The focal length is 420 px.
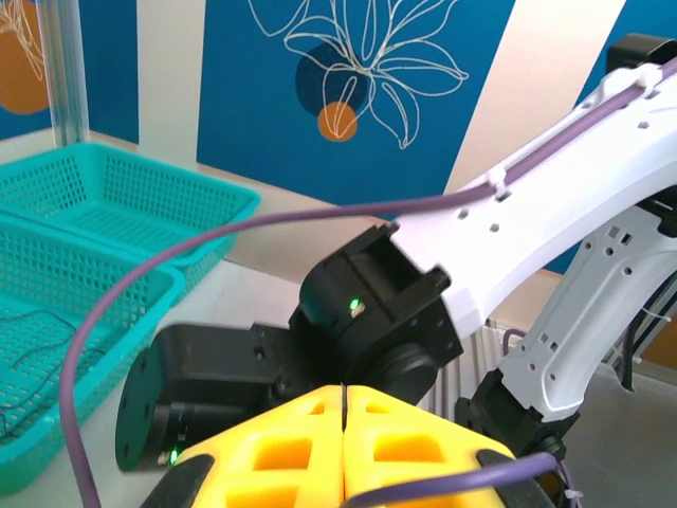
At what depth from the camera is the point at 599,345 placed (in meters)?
0.330

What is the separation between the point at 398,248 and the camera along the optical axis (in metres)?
0.224

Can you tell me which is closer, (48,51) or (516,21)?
(516,21)

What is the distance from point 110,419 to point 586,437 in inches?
23.22

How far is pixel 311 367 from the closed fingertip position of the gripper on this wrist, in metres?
0.127

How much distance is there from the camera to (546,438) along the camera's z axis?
1.228 feet

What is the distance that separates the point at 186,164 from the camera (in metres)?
0.728

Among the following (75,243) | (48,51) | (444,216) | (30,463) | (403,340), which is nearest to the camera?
(403,340)

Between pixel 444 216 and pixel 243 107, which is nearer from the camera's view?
pixel 444 216

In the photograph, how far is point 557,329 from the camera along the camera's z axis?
0.344m

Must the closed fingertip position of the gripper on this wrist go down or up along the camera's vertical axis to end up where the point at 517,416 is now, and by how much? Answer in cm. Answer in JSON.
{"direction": "down", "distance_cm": 11.4}

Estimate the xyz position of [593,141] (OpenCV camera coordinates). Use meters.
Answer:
(0.135, -0.059, 0.218)

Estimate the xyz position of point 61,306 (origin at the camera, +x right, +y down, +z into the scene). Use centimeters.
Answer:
(-34.8, 6.6, 51.7)

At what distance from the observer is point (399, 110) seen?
608 mm

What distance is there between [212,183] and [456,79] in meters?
0.424

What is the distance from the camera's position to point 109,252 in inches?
19.14

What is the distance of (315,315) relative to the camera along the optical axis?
0.222 metres

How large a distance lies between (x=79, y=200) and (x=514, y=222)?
30.22 inches

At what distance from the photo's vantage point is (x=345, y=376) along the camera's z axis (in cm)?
19.7

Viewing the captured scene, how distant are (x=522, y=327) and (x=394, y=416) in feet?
2.406

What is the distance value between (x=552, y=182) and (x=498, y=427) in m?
0.275

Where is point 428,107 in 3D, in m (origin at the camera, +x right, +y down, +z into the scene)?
(0.130, -0.210, 0.598)

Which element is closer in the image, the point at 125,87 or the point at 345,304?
the point at 345,304

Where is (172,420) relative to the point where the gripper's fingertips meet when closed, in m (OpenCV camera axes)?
(-0.073, 0.037, 0.084)

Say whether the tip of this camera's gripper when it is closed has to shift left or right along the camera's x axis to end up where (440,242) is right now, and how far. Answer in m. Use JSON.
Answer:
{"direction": "right", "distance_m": 0.051}

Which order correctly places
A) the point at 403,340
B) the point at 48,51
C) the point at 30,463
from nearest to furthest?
the point at 403,340, the point at 30,463, the point at 48,51

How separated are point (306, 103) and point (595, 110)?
0.473 m
